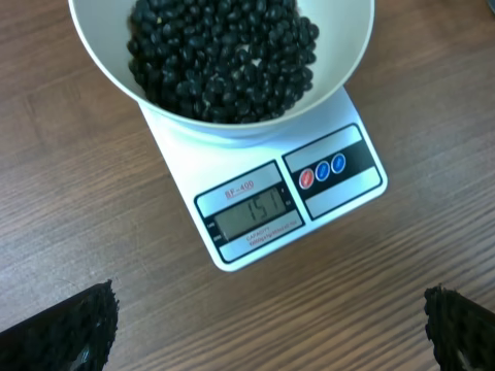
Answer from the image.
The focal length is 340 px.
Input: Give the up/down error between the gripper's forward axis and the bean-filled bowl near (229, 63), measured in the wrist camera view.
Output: Up by 4.6 centimeters
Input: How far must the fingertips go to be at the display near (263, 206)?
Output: 16.1 centimeters
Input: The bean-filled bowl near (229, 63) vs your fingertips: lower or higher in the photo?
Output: Higher
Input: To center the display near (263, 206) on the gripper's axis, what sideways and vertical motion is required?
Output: Left by 1.2 centimeters, then down by 5.4 centimeters
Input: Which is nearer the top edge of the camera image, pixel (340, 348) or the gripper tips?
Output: The gripper tips
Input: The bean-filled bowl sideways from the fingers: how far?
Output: Left by 3.5 centimeters
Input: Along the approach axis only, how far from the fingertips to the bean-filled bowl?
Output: 18.0 centimeters
